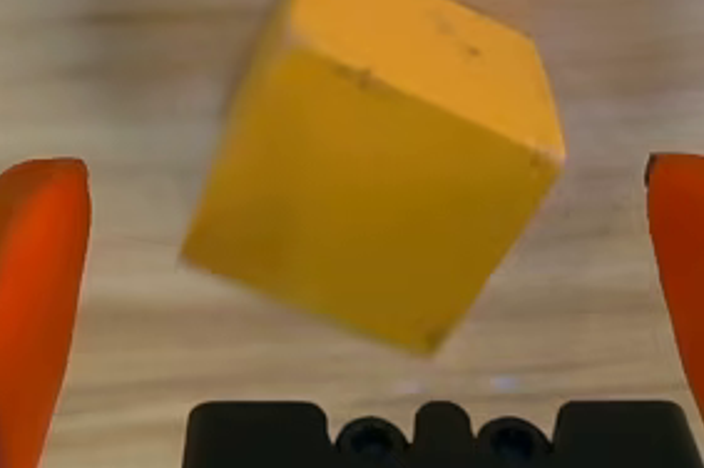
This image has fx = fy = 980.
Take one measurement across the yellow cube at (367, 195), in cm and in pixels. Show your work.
Real size ≈ 5.2 cm
Opposite edges: (316, 312), (455, 0)
Size in pixels = sqrt((455 - 316)^2 + (312 - 0)^2) = 342 px
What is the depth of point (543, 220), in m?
0.174
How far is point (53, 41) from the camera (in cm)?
16.3
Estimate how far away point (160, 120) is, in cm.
16.9
